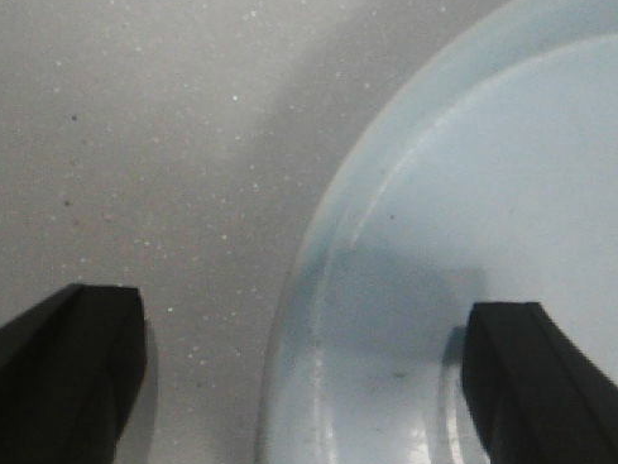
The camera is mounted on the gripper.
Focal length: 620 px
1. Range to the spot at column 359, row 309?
0.134 meters
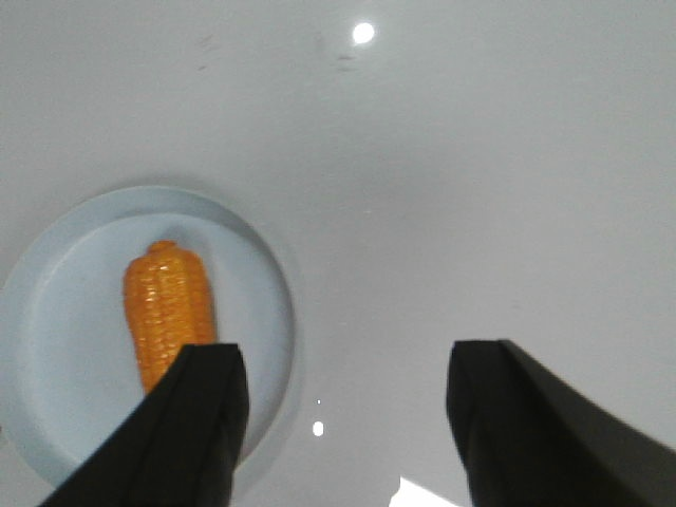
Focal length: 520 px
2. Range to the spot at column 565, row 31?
0.332 meters
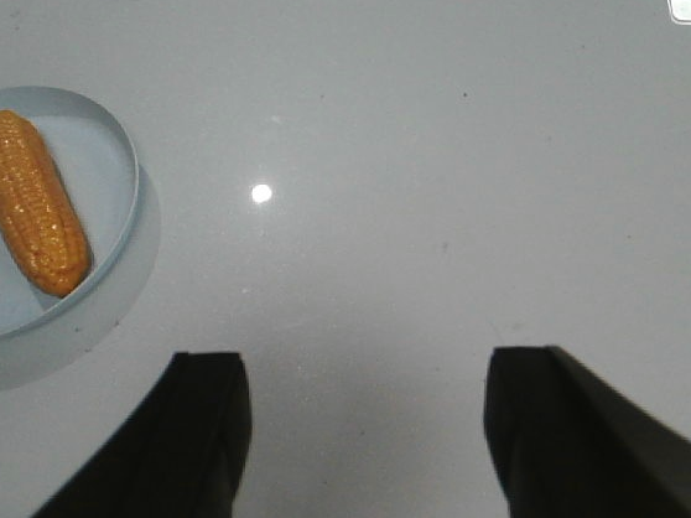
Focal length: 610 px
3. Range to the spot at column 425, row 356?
0.342 meters
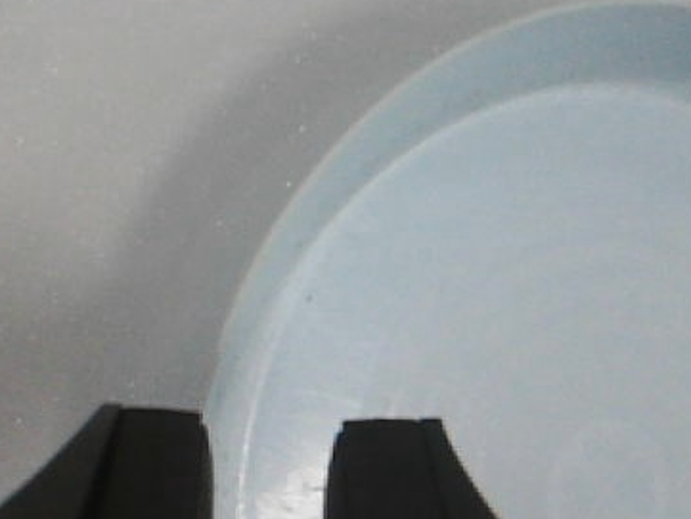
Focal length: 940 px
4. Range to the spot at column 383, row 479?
0.102 meters
